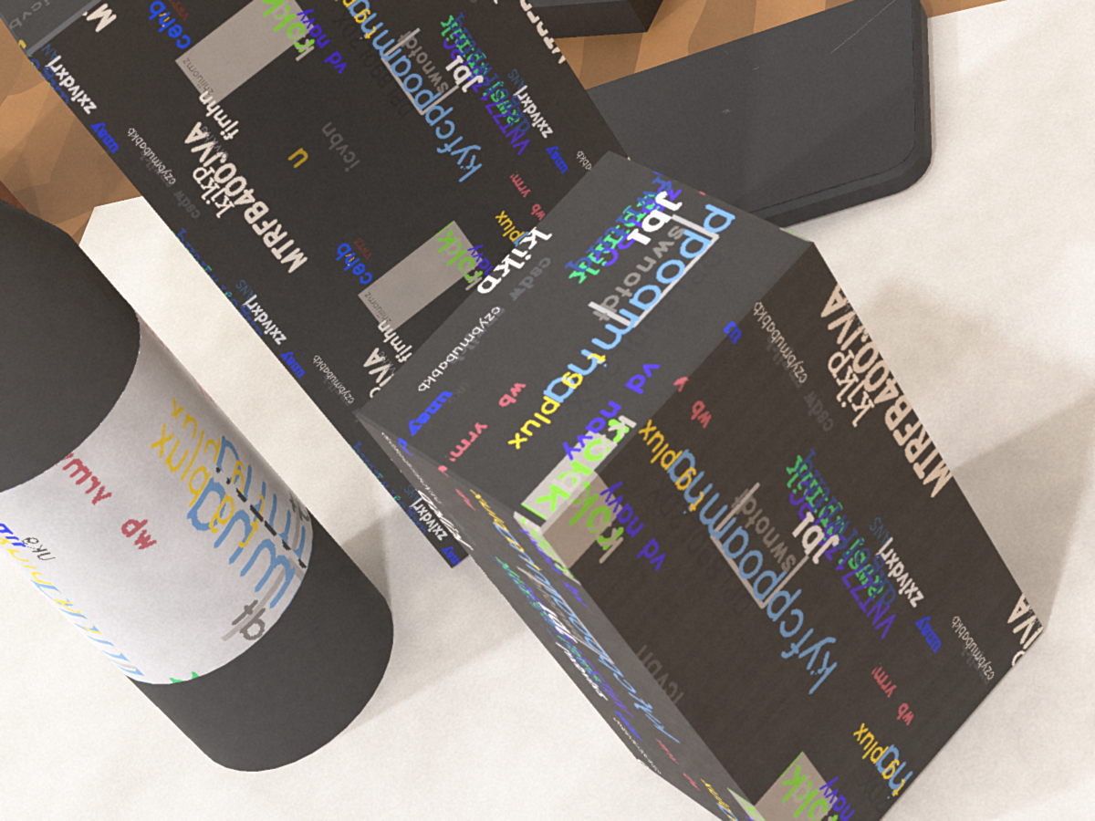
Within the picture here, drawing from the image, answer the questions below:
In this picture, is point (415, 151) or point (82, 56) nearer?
point (82, 56)

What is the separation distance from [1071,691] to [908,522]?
0.194ft

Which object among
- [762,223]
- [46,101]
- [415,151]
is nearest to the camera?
[762,223]

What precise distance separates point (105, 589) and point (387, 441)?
0.119 meters

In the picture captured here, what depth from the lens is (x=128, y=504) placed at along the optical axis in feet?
1.949

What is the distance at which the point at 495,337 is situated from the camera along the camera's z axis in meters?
0.516

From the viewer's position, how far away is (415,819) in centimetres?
62.6

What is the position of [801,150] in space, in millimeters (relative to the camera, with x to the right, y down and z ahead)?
(66, -68, 700)

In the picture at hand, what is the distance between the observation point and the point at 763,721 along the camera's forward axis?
1.738 ft

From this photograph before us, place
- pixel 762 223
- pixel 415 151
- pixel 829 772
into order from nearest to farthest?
pixel 762 223, pixel 829 772, pixel 415 151

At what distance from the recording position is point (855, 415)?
51.5 centimetres

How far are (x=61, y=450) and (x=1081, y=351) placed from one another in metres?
0.234

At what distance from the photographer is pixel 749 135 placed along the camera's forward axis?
28.09 inches

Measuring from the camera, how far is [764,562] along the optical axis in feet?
1.686

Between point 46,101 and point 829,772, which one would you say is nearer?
point 829,772

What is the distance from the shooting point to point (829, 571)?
0.526m

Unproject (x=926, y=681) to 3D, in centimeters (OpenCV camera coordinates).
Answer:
(7.9, 5.6, 55.7)

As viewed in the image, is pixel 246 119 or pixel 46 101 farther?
pixel 46 101

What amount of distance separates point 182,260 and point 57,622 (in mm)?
134

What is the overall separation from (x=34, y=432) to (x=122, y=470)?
0.080 ft

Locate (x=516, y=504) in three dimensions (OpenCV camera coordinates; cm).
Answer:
(-0.6, 1.7, 48.3)

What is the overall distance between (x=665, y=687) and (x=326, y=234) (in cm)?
15.2

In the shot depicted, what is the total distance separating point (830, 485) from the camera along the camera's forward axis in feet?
1.698
